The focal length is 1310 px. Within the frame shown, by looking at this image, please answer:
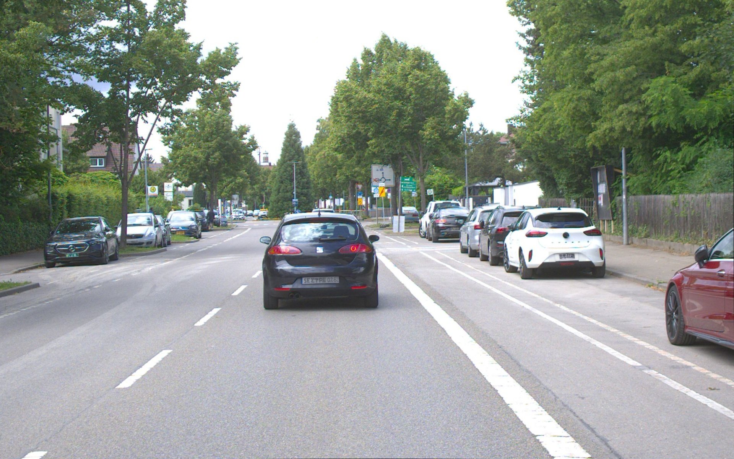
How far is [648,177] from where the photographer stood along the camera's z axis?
3712cm

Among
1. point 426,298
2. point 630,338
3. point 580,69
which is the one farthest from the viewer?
point 580,69

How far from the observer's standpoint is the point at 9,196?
151ft

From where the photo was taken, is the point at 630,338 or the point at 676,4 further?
the point at 676,4

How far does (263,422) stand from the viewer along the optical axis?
374 inches

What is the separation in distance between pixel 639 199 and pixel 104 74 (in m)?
22.9

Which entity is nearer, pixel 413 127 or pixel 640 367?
pixel 640 367

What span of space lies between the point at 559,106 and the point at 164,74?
1468 cm

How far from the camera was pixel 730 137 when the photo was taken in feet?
107

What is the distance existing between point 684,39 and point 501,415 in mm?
27670

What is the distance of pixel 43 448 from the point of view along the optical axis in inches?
337

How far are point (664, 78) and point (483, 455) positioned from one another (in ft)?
93.7

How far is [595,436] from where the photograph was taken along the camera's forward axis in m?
8.79

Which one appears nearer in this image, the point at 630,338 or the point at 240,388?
the point at 240,388

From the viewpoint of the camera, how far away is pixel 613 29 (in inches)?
1515

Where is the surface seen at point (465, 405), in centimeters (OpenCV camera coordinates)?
(80, 141, 1035)

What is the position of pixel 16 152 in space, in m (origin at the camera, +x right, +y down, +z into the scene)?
(-13.06, -2.69, 49.18)

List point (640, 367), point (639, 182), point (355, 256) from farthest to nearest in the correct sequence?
1. point (639, 182)
2. point (355, 256)
3. point (640, 367)

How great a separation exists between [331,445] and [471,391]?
2.77m

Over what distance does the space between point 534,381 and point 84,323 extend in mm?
8648

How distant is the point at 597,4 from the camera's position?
38995mm

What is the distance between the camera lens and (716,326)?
14.5 m

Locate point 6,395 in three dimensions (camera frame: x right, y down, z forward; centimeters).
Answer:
(-305, 144, 1114)
